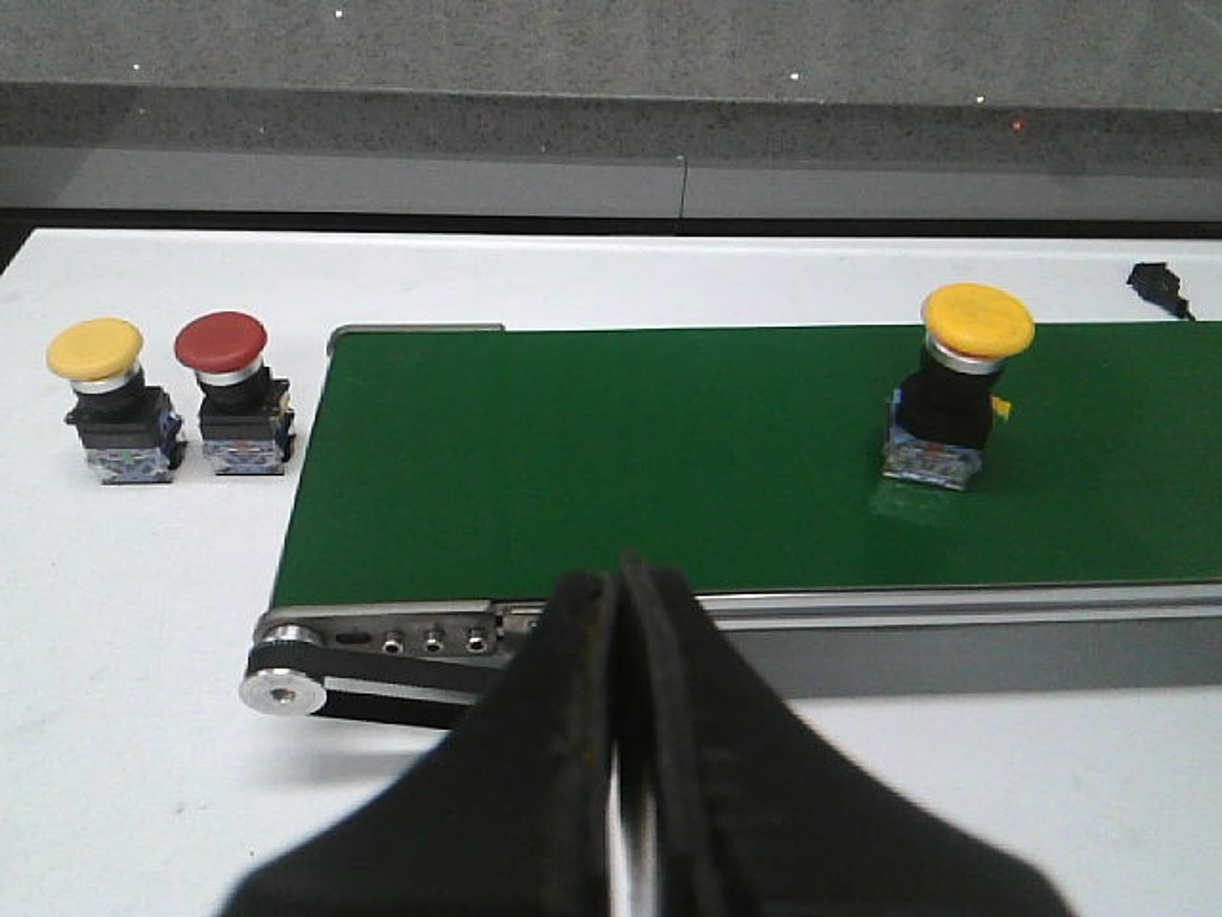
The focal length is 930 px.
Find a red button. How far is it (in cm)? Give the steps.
Pixel: (222, 342)
Endpoints: (176, 342), (264, 342)
Span in the image = 264 − 176 = 88 px
Actual span ≈ 3.7 cm
Distance from the camera = focal length × actual span / span in the image = 930 × 3.7 / 88 = 39.1 cm
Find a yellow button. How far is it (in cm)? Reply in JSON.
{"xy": [978, 319], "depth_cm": 33.2}
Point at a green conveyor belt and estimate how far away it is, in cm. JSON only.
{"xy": [485, 463], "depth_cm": 37.3}
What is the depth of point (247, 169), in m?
0.582
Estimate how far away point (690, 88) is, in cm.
55.9
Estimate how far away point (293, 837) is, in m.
0.334
